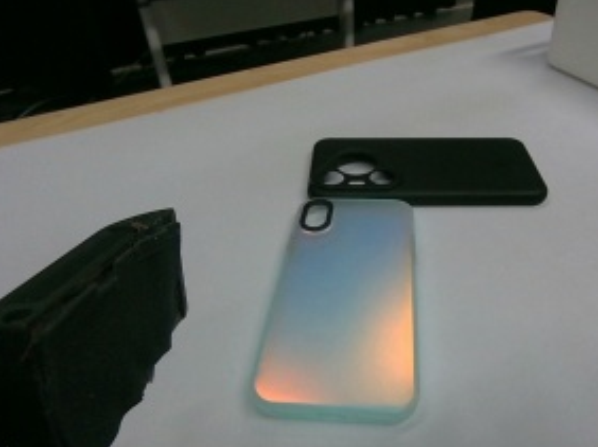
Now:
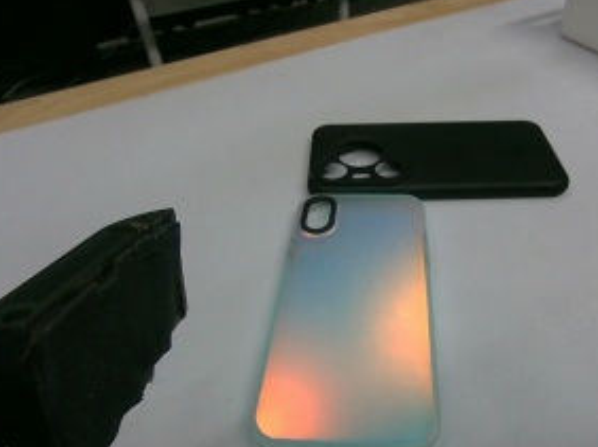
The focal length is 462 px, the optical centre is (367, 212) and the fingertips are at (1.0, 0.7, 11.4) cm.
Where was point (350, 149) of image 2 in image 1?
[348, 160]
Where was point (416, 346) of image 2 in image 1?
[401, 327]
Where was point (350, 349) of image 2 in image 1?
[341, 330]
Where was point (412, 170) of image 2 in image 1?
[403, 179]
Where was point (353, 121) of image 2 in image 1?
[351, 136]
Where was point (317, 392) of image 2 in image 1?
[309, 364]
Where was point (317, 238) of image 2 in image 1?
[315, 235]
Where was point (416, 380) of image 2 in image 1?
[399, 354]
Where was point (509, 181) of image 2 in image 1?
[493, 189]
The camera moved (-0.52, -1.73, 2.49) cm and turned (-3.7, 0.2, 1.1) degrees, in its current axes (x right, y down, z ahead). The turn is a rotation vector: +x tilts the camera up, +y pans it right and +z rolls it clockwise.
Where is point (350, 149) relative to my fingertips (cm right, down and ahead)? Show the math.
In image 1: (348, 160)
Lens distortion: small
Without the rotation = (348, 160) rotated by (3.7, -0.2, -1.1) degrees = (345, 130)
Disparity in y = 130 - 149 = -19 px
Pixels from centre = 130 - 212 = -82 px
Depth = (focal length * move down - pixels from centre * move ahead) / disparity = (462 * (-1.73) - (-82) * 2.49) / (-19) = (-799.26 - (-204.18)) / (-19) = -595.08 / (-19) = 31.3 cm
Right of the camera = (x - centre x) * depth / focal length = (350 - 367) * 31.3 / 462 = -1.2 cm
Down from the camera = (y - centre y) * depth / focal length = (149 - 212) * 31.3 / 462 = -4.3 cm
Offset = (right, down, depth) - fingertips = (-1.2, -4.3, 31.3) - (1.0, 0.7, 11.4) = (-2.2, -5.0, 19.9) cm
Would closing now pinch that exact spot? no
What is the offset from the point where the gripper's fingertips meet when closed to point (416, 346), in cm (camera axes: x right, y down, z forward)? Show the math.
In image 1: (401, 327)
Lens distortion: small
Without the rotation = (401, 327) rotated by (3.7, -0.2, -1.1) degrees = (401, 295)
Disparity in y = 295 - 346 = -51 px
Pixels from centre = 295 - 212 = 83 px
Depth = (focal length * move down - pixels from centre * move ahead) / disparity = (462 * (-1.73) - 83 * 2.49) / (-51) = (-799.26 - 206.67) / (-51) = -1005.93 / (-51) = 19.7 cm
Right of the camera = (x - centre x) * depth / focal length = (416 - 367) * 19.7 / 462 = 2.1 cm
Down from the camera = (y - centre y) * depth / focal length = (346 - 212) * 19.7 / 462 = 5.7 cm
Offset = (right, down, depth) - fingertips = (2.1, 5.7, 19.7) - (1.0, 0.7, 11.4) = (1.1, 5.0, 8.3) cm
Would closing now pinch that exact spot? no
